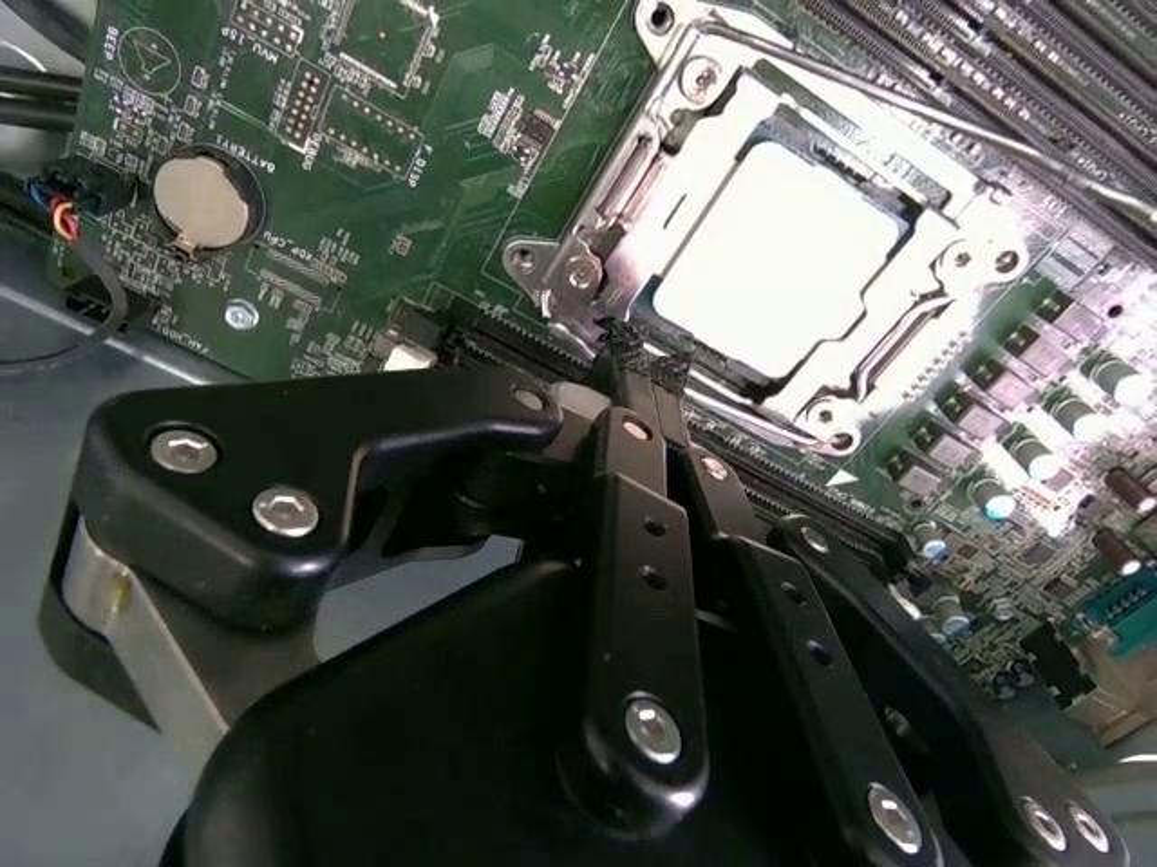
(1) To pass between the thin metal lever and the round coin battery @ (197, 201) without going around either, which side of the round coin battery @ (197, 201) should the fingers skim past, left or right?
Solution: Right.
(2) Is the claim 'the thin metal lever is not on the left side of the photo' correct?
Solution: Yes.
(3) If the picture were rotated 90 degrees to the left, would the socket sit below or above the chip @ (771, 251)?
Solution: Above.
(4) Which of the chip @ (771, 251) or the socket would a right-to-left scan of the image pass over first?
Solution: The socket.
